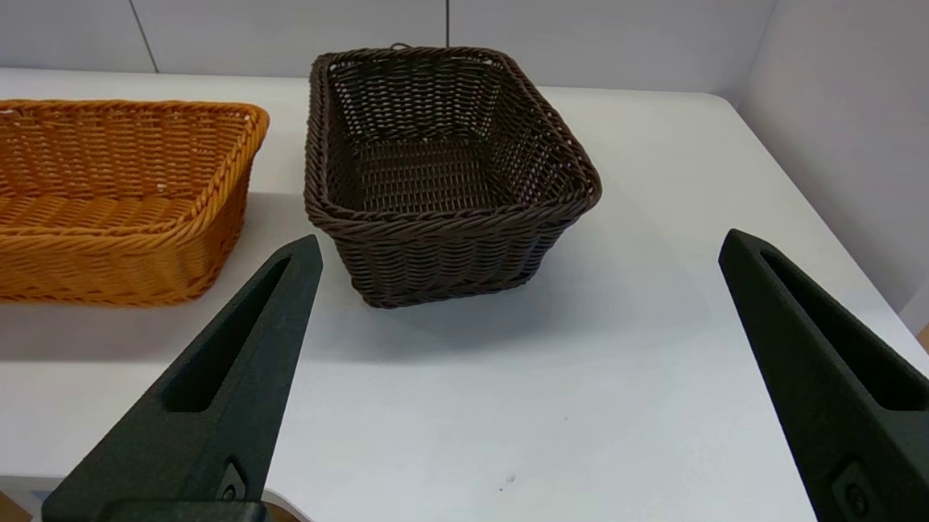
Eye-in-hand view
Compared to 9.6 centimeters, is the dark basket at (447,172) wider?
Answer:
Yes.
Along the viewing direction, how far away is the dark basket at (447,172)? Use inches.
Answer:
20.9 inches.
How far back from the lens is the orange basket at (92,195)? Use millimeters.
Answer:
475 millimeters.
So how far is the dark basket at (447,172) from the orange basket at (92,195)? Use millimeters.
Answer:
330 millimeters.
